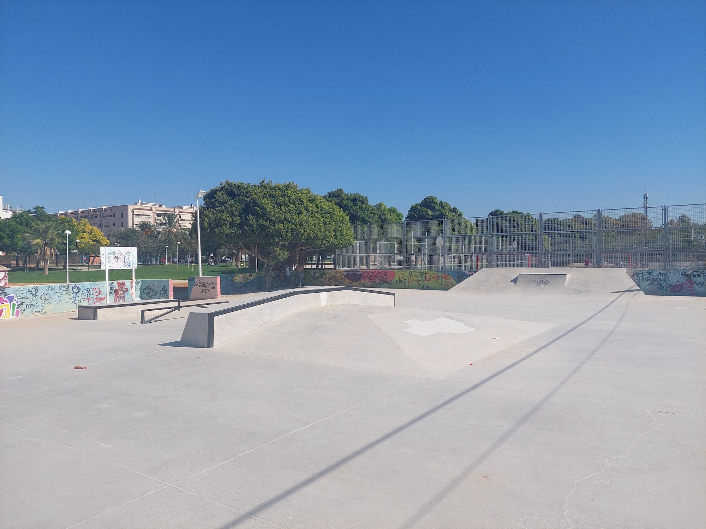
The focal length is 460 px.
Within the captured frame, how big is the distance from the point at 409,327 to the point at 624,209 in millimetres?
22015

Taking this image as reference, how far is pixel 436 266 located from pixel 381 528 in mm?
30419

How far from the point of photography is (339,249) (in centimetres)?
3766

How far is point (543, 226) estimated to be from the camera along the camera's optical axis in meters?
29.5

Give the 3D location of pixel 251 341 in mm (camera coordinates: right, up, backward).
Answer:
(-2492, -1888, -11148)

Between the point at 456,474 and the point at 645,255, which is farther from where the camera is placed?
the point at 645,255

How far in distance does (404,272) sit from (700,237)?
17910mm

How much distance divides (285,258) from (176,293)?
26.2 ft

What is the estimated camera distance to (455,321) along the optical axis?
12.6 meters

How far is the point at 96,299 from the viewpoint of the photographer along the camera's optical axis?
2395 centimetres

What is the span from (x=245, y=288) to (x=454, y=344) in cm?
2571

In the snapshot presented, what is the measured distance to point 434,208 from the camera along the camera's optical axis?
7331cm

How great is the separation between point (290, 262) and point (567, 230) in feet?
67.5

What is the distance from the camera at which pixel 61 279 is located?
50.0 meters

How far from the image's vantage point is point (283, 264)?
37781 millimetres

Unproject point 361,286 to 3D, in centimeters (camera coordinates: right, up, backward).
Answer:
(68, -170, -3569)

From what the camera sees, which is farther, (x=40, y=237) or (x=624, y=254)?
(x=40, y=237)

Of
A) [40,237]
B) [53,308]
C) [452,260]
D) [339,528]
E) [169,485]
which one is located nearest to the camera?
[339,528]

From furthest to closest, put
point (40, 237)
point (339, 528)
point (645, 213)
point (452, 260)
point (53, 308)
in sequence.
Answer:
1. point (40, 237)
2. point (452, 260)
3. point (645, 213)
4. point (53, 308)
5. point (339, 528)

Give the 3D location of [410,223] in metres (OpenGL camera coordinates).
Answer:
(4.38, 3.09, -34.56)

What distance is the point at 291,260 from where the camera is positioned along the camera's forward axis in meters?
37.1

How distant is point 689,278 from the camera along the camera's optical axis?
2502 centimetres

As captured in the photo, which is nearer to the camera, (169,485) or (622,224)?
(169,485)
